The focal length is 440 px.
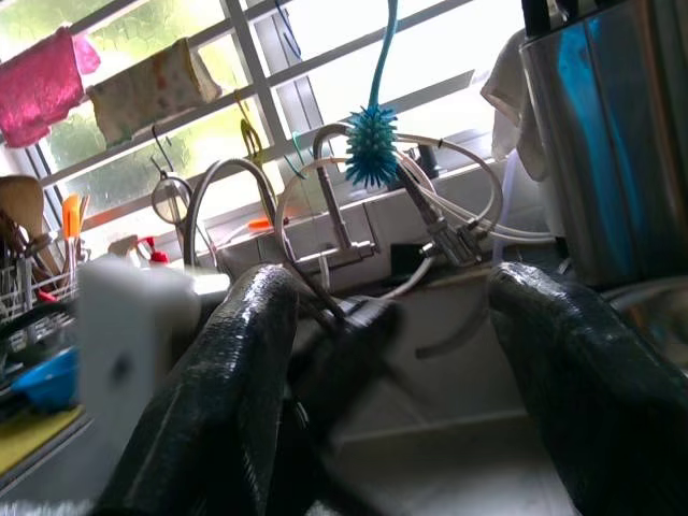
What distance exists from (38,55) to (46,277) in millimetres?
393

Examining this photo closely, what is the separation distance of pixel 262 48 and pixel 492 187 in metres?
0.44

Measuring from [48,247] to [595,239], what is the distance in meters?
0.83

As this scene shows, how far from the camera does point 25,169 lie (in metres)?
0.86

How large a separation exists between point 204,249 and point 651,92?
2.132 ft

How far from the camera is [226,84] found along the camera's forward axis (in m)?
0.71

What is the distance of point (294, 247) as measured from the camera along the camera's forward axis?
2.285 feet

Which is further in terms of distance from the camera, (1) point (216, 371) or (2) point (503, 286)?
(2) point (503, 286)

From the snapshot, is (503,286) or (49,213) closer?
(503,286)

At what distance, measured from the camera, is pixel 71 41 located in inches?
28.84

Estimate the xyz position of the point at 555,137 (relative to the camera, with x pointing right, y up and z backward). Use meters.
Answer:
(0.188, 0.102, -0.376)

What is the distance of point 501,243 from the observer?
1.813ft

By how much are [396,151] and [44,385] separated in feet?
1.84

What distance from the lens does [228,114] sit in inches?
27.93

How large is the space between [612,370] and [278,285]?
6.2 centimetres

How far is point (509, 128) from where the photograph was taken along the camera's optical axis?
0.55 m

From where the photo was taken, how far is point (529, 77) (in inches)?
15.03

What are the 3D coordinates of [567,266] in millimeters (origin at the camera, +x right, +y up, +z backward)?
(244, -15, -462)

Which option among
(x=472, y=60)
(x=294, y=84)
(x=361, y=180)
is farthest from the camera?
(x=294, y=84)

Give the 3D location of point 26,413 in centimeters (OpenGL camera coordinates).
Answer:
(-46.1, -23.5, -61.7)

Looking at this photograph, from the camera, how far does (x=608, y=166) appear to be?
354mm

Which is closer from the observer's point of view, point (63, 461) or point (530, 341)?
point (530, 341)

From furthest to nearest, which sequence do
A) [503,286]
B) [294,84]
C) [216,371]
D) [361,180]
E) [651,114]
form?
[294,84]
[361,180]
[651,114]
[503,286]
[216,371]
